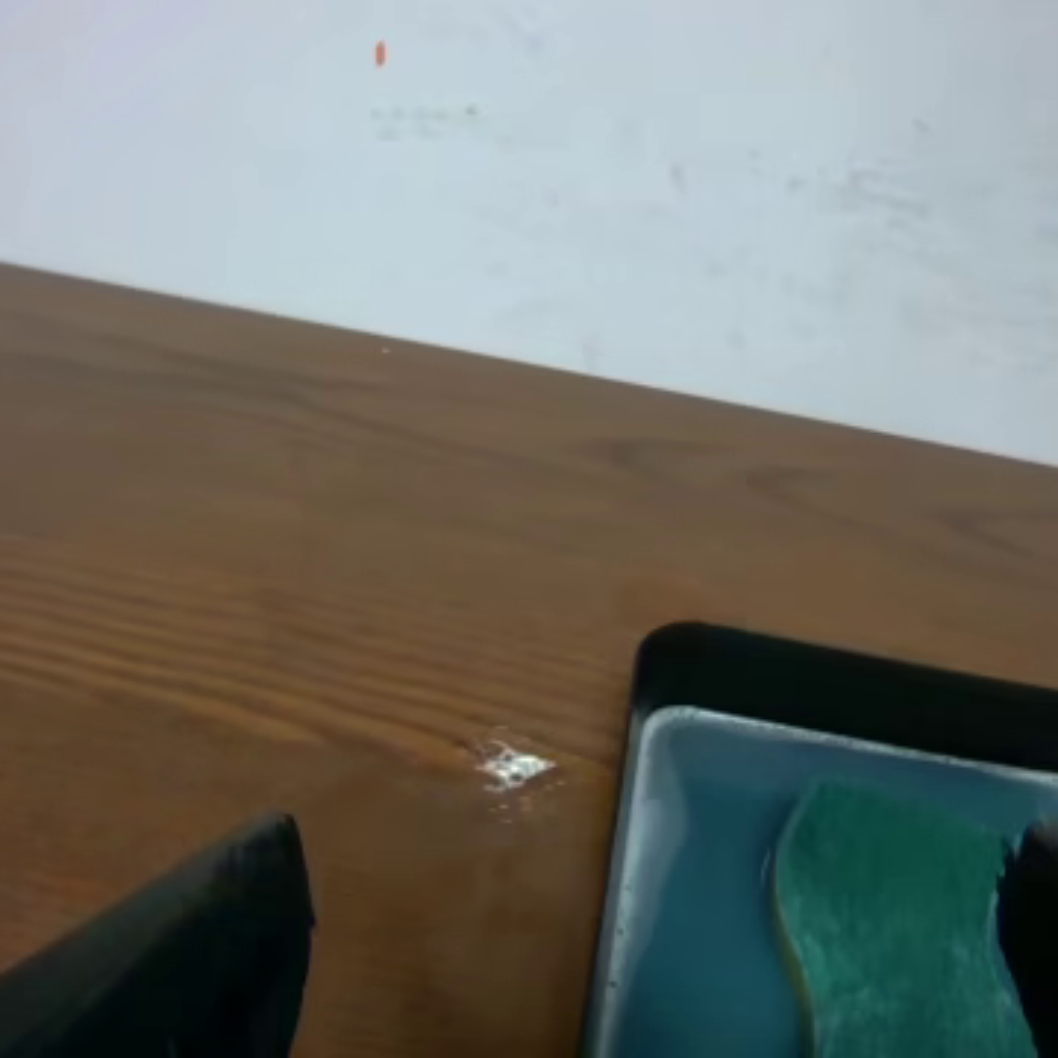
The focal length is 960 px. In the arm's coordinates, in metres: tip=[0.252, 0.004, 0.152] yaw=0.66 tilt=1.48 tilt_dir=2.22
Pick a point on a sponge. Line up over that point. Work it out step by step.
Sponge: at (903, 912)
Where the gripper would land: below the image
Offset right in the image ≈ 0.093 m
Offset up in the image ≈ 0.106 m
Image right, in the arm's axes = (cos(yaw), sin(yaw)) = (cos(0.66), sin(0.66)) = (0.790, 0.613)
Image up, in the arm's axes = (-sin(yaw), cos(yaw)) = (-0.613, 0.790)
Move = offset right × image right + offset up × image up = 0.093 × (0.790, 0.613) + 0.106 × (-0.613, 0.790) = (0.008, 0.141) m
New position = tip + move = (0.252, 0.004) + (0.008, 0.141) = (0.260, 0.145) m
Length of the move = √(0.008² + 0.141²) = 0.141 m
Already lined up (within 0.02 m)? 0.141 ≥ 0.02, so no
